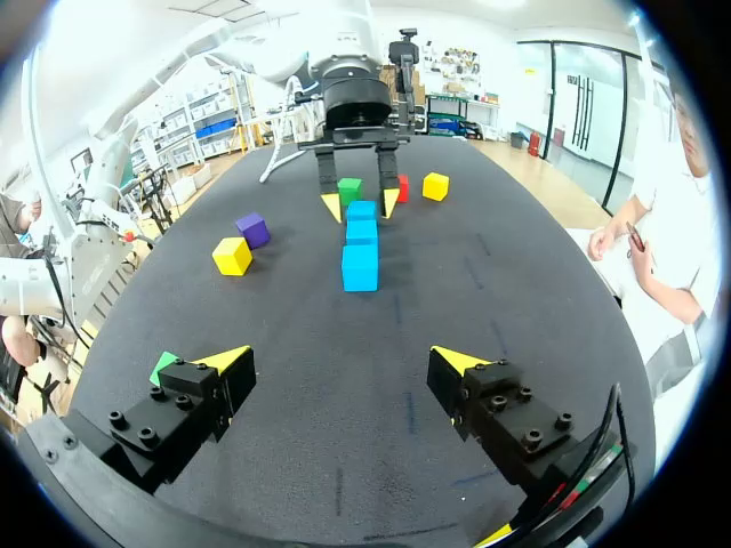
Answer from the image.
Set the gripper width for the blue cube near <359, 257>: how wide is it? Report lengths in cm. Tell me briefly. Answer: Something like 2.9 cm.
